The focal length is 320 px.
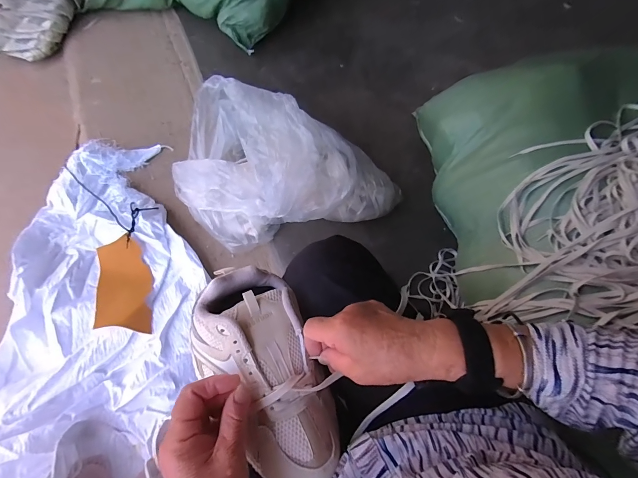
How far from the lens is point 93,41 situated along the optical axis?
1.125 meters

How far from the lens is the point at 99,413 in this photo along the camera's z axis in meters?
0.687

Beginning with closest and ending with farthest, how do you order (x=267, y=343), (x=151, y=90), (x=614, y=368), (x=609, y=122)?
(x=614, y=368)
(x=267, y=343)
(x=609, y=122)
(x=151, y=90)

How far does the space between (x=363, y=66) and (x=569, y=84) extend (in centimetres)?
64.3

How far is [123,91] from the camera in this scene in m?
1.048

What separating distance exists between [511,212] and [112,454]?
93.7cm

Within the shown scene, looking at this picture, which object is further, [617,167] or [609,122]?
[609,122]

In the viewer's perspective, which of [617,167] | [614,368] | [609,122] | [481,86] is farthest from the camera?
[481,86]

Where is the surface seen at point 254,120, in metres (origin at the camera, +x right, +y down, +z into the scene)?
(-0.134, -0.245, 0.659)

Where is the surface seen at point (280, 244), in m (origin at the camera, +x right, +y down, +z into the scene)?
(-0.102, 0.014, 0.833)

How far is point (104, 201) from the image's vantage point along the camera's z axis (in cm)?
83.5

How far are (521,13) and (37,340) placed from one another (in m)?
1.644

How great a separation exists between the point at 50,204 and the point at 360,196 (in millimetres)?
836

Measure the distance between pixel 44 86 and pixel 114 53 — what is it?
0.843 feet

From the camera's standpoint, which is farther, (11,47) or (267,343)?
(11,47)

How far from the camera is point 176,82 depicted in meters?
1.056

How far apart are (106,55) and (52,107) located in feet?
0.839

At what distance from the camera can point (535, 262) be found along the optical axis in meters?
0.546

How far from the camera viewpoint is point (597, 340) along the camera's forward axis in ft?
0.811

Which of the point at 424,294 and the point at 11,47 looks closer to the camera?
the point at 424,294

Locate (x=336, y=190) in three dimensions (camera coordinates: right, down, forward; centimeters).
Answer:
(3.8, -10.6, 69.3)

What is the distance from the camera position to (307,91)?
1040 millimetres

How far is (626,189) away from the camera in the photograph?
1.604 feet
